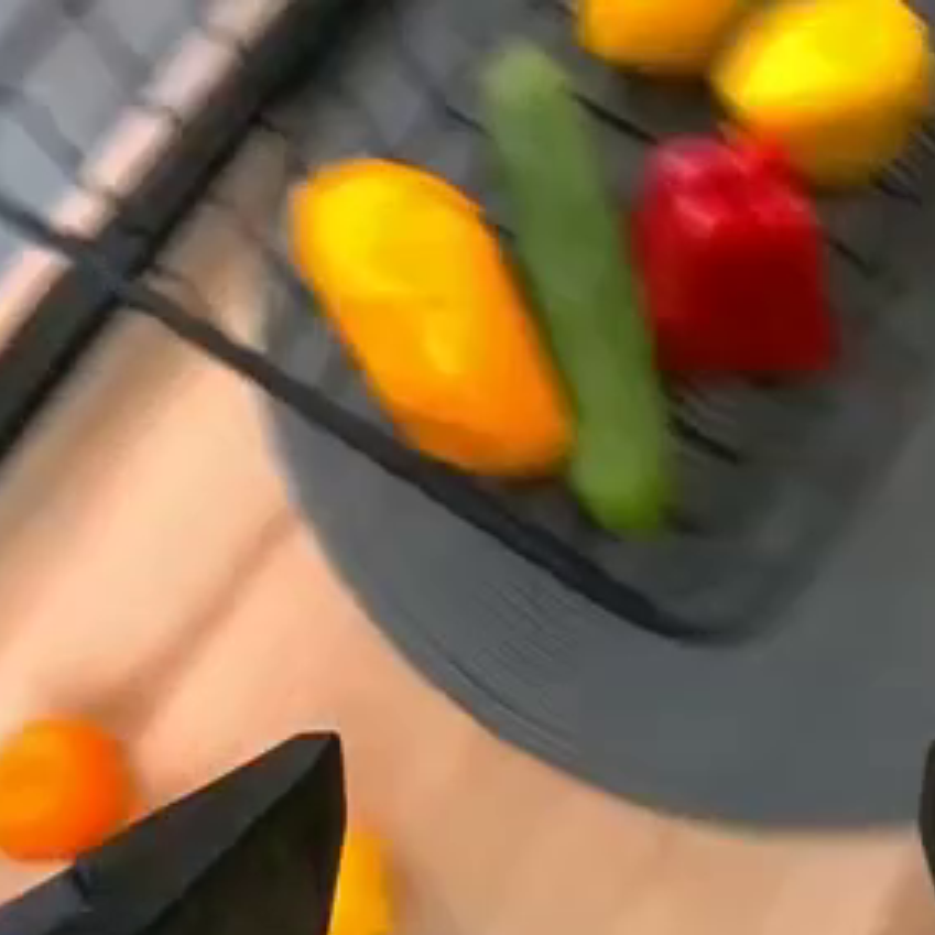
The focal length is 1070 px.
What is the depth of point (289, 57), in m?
0.377
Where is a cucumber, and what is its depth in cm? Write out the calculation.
Pixel: (569, 229)
Opposite edges: (534, 300), (637, 276)
Size in the image = sqrt((637 - 534)^2 + (300 - 276)^2) = 106 px
True size: about 3.3 cm
Distance = focal length * true size / size in the image = 1070 * 3.3 / 106 = 33.3 cm
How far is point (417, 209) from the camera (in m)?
0.316
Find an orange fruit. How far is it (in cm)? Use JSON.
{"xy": [57, 787], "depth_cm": 31.2}
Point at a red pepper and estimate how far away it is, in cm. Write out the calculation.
Pixel: (725, 216)
Opposite edges: (715, 142), (745, 374)
Size in the image = sqrt((745 - 715)^2 + (374 - 142)^2) = 234 px
True size: about 7.0 cm
Distance = focal length * true size / size in the image = 1070 * 7.0 / 234 = 32.0 cm
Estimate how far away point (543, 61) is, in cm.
34.3
